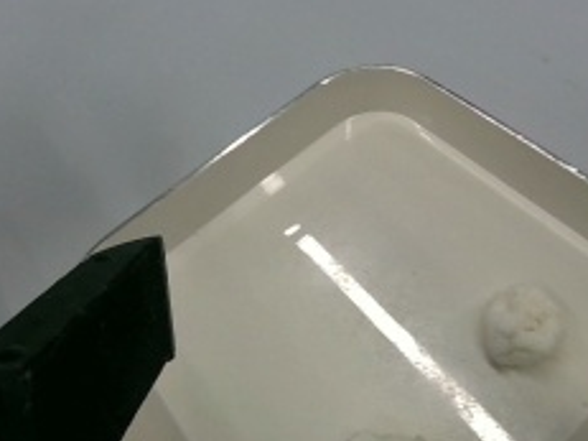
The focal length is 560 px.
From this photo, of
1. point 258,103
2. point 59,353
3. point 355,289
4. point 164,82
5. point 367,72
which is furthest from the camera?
point 164,82

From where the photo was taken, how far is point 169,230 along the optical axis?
20.3cm

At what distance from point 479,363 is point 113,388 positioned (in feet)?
0.358

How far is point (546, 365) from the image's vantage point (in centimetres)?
14.6

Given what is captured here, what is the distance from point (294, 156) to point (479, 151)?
2.77 inches

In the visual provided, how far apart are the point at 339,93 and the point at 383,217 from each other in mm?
55

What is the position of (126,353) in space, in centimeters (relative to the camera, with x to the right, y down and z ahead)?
(-2.3, 1.8, 8.0)

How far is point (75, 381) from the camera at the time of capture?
0.224ft

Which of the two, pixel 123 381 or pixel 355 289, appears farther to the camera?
pixel 355 289

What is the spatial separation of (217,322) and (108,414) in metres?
0.110

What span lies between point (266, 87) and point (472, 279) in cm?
13.0

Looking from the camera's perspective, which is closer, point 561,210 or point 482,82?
point 561,210

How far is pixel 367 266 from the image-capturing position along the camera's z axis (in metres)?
0.181

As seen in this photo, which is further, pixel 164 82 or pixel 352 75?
pixel 164 82

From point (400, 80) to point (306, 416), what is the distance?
0.404 feet

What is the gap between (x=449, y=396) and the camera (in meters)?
0.149

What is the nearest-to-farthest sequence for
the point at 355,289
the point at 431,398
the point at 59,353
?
the point at 59,353, the point at 431,398, the point at 355,289

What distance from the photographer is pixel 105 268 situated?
8.3cm

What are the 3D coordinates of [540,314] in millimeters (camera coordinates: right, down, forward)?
(68, 26, 146)

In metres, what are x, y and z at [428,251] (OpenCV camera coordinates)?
(0.044, 0.010, 0.177)

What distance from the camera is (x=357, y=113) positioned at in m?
0.218

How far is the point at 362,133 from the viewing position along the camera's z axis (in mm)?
214

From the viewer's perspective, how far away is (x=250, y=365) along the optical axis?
0.173 m
